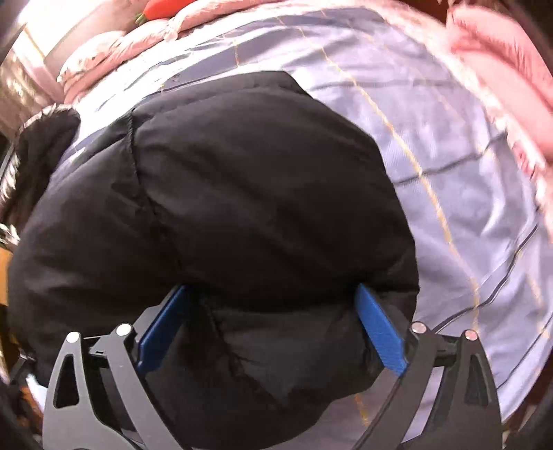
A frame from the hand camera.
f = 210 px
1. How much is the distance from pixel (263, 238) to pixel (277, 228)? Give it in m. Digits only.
0.008
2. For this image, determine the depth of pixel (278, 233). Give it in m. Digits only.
0.098
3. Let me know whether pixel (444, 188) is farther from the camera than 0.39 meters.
no
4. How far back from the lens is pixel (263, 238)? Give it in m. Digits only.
0.098
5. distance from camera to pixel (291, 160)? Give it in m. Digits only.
0.097
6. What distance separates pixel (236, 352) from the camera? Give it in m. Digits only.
0.105
